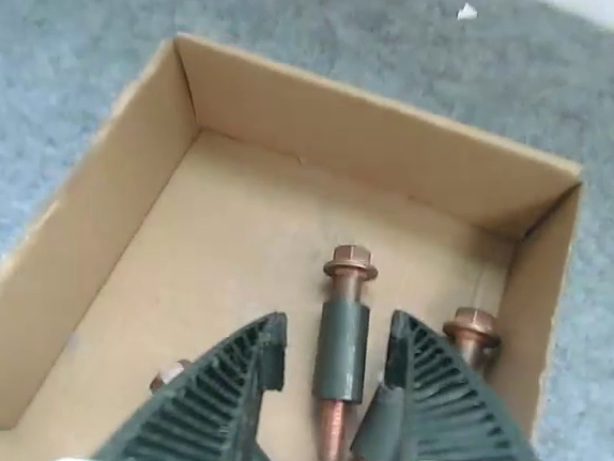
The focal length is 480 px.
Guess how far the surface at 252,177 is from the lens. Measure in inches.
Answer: Roughly 8.3 in.
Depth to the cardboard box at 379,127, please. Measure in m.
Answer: Roughly 0.174 m from the viewpoint.
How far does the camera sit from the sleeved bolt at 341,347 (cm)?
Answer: That's 16.6 cm.
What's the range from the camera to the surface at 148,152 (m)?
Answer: Close to 0.189 m.
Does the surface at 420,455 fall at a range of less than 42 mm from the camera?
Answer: No.
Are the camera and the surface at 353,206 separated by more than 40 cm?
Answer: No.
